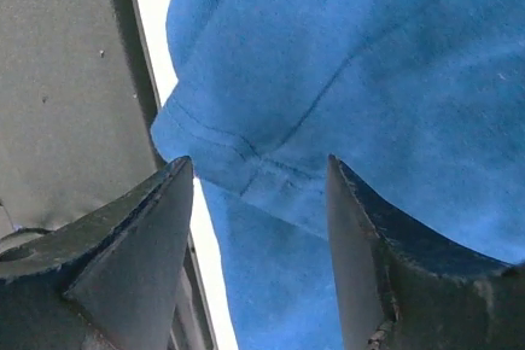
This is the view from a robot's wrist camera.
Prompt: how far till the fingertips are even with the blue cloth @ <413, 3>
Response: 1.6 centimeters

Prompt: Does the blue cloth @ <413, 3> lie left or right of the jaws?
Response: right

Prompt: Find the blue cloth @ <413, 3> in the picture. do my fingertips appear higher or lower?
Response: lower

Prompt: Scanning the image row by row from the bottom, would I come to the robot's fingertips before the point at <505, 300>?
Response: no

